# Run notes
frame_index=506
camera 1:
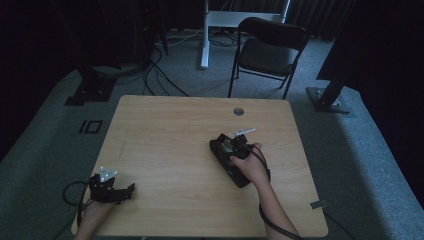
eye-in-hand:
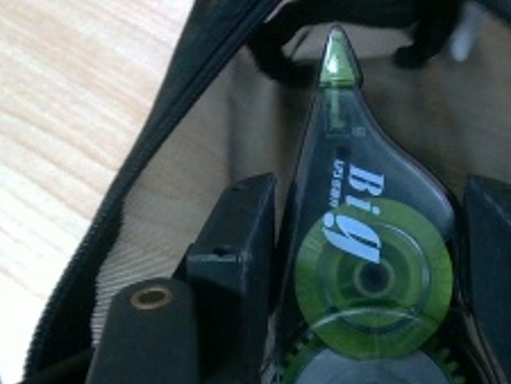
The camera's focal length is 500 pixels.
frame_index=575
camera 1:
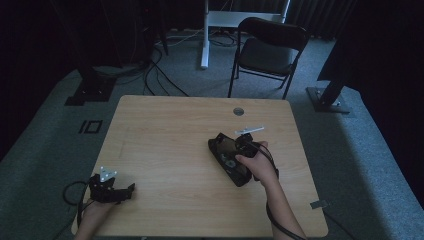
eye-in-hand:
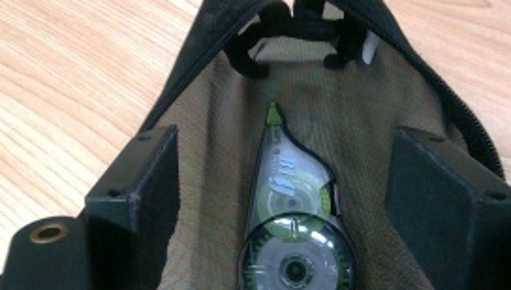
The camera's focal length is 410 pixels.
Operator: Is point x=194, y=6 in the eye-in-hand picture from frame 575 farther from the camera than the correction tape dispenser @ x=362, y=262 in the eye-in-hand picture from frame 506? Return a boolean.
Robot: True
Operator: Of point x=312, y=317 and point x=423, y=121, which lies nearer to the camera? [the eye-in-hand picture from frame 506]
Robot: Point x=312, y=317.
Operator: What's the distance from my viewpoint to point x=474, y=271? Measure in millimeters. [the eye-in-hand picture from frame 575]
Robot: 74 mm.
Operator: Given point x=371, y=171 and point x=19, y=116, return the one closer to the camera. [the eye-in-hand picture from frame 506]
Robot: Point x=371, y=171.
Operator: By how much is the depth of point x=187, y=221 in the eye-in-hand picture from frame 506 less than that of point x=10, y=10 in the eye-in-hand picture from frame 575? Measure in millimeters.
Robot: 91 mm.
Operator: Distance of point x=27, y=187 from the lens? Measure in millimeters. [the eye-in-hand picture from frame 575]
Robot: 210 mm.
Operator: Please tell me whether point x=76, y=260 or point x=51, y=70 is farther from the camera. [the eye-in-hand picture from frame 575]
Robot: Point x=51, y=70.
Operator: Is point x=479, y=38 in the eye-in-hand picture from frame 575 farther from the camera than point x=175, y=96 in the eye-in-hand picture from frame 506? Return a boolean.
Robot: True
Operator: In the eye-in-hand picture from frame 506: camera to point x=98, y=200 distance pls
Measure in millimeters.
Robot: 182 mm.
